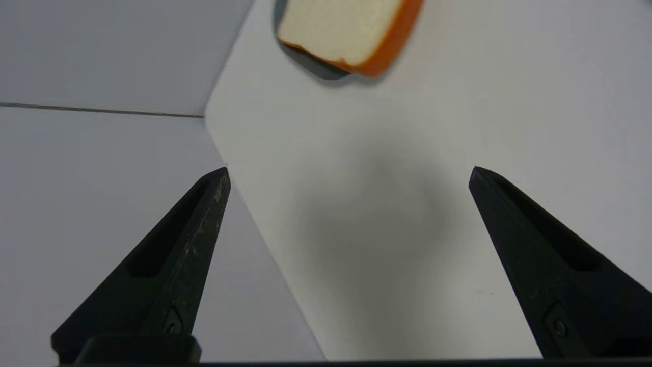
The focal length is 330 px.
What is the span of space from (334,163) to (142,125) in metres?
0.26

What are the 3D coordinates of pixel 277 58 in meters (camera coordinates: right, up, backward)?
(-0.050, 0.135, -0.364)

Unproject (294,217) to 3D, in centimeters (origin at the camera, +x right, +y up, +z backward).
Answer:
(-3.2, -4.1, -36.9)

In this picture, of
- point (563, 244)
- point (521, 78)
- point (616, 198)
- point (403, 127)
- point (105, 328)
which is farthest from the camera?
point (403, 127)

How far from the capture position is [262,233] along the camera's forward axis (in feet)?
1.34

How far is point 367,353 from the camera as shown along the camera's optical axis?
0.31 meters

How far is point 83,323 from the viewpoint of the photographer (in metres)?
0.06

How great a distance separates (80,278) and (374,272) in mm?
253

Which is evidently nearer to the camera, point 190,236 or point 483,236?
point 190,236

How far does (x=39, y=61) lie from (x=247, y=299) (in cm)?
31.4

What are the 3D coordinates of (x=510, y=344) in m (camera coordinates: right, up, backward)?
(0.131, -0.115, -0.228)

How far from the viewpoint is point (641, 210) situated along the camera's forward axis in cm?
17.7

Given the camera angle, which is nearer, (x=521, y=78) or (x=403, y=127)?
(x=521, y=78)

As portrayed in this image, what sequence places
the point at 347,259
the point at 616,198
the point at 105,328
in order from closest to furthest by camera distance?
the point at 105,328 < the point at 616,198 < the point at 347,259

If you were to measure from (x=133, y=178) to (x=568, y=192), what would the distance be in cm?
39.2

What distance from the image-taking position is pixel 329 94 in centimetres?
31.7

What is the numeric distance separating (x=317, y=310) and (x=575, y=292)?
0.31m

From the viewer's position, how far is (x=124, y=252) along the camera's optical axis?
304mm

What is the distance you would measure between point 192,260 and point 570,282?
89mm

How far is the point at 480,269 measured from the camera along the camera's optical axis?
0.778 ft

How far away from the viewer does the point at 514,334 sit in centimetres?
22.5

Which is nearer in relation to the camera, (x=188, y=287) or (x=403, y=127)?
(x=188, y=287)

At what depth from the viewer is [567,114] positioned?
19.5cm
